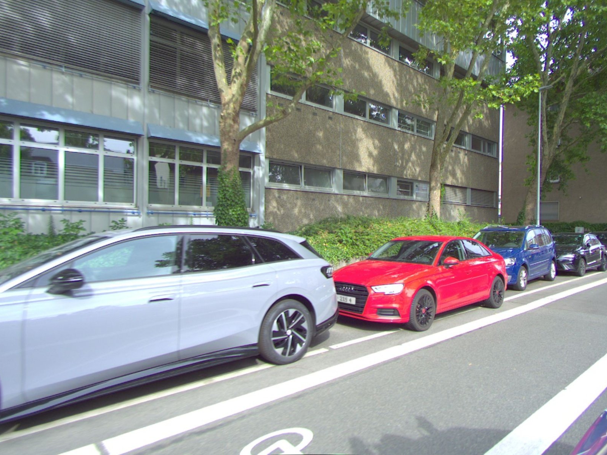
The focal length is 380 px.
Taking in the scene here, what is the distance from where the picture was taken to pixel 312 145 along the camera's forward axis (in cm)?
1702

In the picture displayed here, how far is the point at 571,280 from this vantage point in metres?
10.9

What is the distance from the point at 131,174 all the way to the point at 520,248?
37.4 ft

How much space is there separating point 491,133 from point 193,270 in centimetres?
2960

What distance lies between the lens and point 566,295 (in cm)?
831

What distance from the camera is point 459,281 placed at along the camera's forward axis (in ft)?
20.8

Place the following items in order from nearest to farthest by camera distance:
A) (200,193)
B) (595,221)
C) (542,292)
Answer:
1. (542,292)
2. (200,193)
3. (595,221)

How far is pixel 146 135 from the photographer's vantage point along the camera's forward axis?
12.0m

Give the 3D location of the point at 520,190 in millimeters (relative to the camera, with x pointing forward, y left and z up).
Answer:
(32477, -19071, 3165)

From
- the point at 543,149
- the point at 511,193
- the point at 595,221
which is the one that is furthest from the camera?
the point at 511,193

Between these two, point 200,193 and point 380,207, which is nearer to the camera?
point 200,193

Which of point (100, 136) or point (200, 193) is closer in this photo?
point (100, 136)

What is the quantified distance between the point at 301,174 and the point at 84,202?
8.75 m

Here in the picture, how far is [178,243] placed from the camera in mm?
3792

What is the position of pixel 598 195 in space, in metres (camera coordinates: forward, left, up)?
(28.17, -22.57, 2.36)

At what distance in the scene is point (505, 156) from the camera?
33.4 metres

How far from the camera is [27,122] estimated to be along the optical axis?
1028 cm

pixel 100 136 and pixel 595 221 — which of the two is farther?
pixel 595 221

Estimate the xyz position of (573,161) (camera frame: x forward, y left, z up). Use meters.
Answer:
(26.74, -19.62, 4.60)

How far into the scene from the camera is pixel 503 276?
7.62 m

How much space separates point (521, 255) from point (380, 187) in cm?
1230

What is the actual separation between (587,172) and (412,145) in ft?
56.3

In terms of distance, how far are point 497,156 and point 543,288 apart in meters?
22.2
